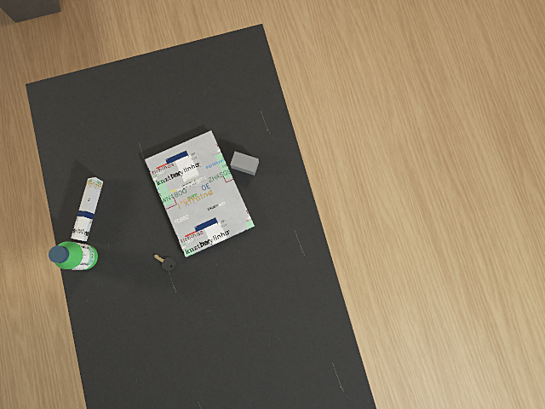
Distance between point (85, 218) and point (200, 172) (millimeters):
239
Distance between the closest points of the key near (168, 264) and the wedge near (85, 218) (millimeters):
141
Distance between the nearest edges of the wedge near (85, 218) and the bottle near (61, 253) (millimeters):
6
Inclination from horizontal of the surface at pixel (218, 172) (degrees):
0
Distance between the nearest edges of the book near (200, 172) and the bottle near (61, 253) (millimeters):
159
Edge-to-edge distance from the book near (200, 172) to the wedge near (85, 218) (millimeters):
97
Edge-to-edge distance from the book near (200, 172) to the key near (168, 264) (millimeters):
25
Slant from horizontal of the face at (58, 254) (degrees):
0
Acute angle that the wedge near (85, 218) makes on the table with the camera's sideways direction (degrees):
78
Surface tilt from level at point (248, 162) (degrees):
0
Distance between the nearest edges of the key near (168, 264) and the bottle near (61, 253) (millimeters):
114
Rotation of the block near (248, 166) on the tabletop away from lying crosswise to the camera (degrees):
18
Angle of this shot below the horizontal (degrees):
80
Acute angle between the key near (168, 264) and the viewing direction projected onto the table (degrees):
55
